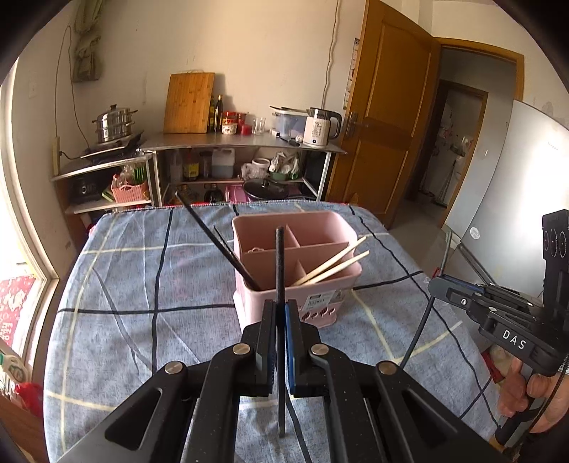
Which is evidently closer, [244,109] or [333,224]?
[333,224]

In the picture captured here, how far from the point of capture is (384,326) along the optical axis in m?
0.321

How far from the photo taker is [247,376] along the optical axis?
69 millimetres

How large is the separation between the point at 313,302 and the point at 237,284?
0.359 ft

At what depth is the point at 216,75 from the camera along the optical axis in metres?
1.088

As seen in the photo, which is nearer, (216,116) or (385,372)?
(385,372)

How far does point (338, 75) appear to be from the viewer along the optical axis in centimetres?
126.6

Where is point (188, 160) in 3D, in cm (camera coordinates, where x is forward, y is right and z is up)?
(130.8, -63.9, 60.6)

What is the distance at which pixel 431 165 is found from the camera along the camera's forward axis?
2687 mm

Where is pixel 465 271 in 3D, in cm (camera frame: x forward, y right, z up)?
(74.8, 85.6, -10.1)

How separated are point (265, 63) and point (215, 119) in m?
0.550

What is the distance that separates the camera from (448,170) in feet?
9.279

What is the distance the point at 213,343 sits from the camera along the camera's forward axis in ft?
0.881

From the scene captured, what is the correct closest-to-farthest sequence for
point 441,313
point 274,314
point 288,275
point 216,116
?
point 274,314
point 288,275
point 441,313
point 216,116

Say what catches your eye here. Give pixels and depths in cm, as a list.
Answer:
- pink basket (295,270): 27.3 cm

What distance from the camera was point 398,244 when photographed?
521 mm

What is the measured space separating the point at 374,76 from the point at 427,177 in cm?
250.9

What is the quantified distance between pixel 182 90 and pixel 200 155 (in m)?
0.505
